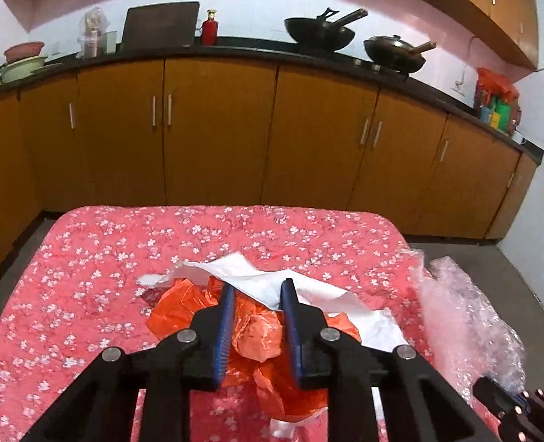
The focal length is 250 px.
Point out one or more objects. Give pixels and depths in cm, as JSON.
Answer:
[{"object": "crumpled orange plastic bag", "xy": [260, 347], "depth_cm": 9.7}, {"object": "red bottle", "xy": [210, 29], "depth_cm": 95.3}, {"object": "red flowered table", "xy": [97, 286], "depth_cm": 21.2}]

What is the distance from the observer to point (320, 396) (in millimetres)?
83

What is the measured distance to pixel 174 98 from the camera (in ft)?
2.398

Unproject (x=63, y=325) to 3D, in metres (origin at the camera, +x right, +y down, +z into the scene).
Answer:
(-0.199, 0.101, 0.162)

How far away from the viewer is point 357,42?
43.18 inches

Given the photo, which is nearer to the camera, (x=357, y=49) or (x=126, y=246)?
(x=126, y=246)

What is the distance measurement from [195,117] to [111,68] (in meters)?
0.377

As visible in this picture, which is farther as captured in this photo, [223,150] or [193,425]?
[223,150]

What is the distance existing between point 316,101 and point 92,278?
0.822m

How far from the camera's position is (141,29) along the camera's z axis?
897mm

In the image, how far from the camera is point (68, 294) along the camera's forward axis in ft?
0.628

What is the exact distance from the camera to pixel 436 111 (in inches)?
32.12

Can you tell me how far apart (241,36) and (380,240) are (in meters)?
1.258

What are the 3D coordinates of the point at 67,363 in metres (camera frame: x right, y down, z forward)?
(-0.174, 0.123, 0.135)

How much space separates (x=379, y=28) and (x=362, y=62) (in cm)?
53.2

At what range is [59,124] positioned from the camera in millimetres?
687

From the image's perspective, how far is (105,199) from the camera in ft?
2.979

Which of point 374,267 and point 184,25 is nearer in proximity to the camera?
point 374,267
